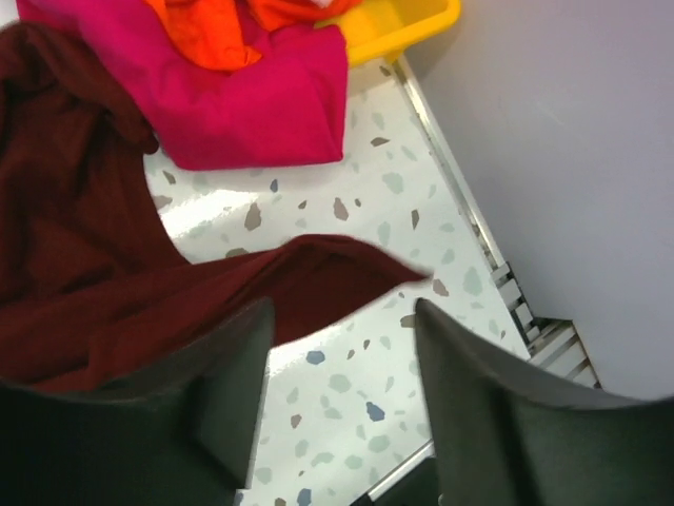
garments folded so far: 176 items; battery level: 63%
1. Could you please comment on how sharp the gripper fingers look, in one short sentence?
The gripper fingers in the foreground look blurry and out of focus.
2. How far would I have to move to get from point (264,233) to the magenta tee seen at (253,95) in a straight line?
About 11.1 cm
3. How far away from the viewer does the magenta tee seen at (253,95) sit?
About 26.5 cm
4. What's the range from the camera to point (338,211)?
About 35.9 cm
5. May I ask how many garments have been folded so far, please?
176 items
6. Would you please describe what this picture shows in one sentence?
Dark maroon, magenta and orange cloth items lie on a speckled white surface beside a plain grey panel, with part of a yellow plastic item at the top and dark gripper fingers in the foreground.
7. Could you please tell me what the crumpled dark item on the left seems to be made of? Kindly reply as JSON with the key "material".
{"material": "fabric"}
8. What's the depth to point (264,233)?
About 33.7 cm
